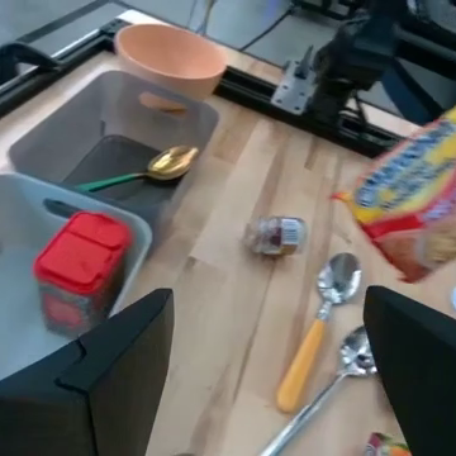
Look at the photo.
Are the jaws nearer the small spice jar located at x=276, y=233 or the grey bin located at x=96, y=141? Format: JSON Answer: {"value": "small spice jar"}
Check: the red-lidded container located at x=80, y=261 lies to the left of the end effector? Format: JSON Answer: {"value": true}
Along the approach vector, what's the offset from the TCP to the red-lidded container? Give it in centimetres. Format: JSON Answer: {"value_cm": 16.0}
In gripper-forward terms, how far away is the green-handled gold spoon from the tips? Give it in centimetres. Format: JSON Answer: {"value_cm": 37.4}
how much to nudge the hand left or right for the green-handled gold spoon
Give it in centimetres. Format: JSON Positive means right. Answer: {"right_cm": -8.5}
